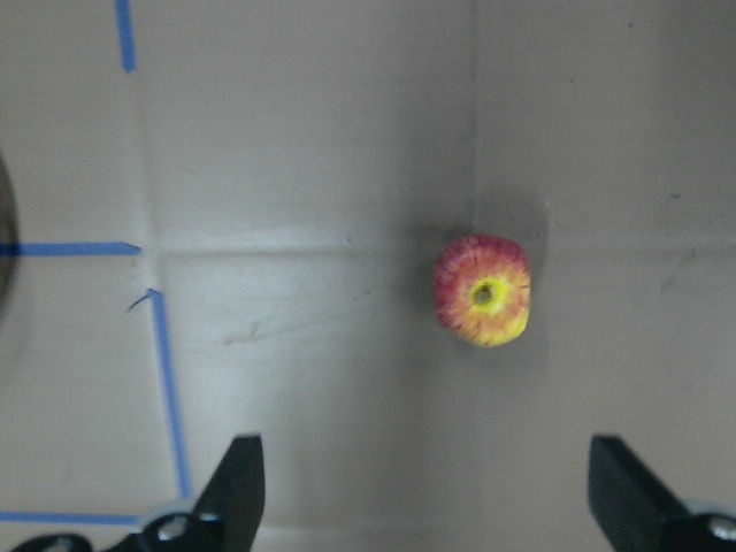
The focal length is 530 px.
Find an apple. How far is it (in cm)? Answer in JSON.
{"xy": [481, 270], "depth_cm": 30.7}
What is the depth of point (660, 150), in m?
0.345
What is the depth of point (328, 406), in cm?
39.8
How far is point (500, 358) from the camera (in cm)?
38.1
